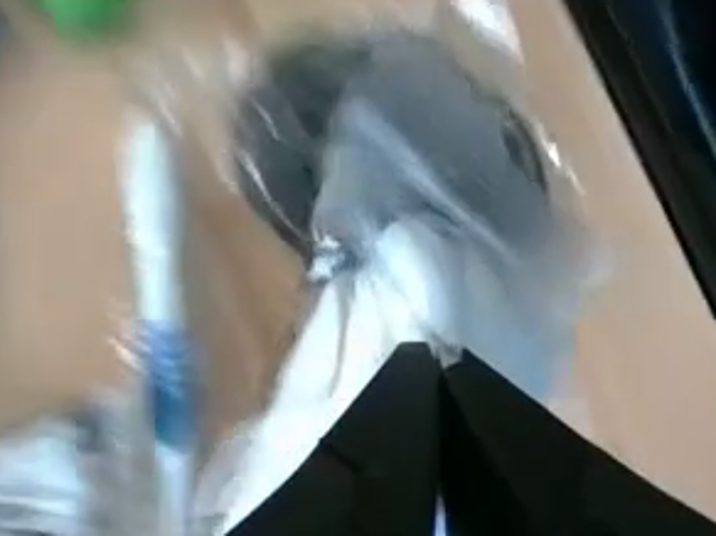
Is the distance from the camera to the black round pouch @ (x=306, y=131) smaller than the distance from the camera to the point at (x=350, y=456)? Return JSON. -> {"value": false}
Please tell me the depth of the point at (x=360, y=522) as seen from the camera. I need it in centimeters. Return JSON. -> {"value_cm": 6.1}
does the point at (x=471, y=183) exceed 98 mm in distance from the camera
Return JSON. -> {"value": true}
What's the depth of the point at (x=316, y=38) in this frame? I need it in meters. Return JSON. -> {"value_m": 0.232}
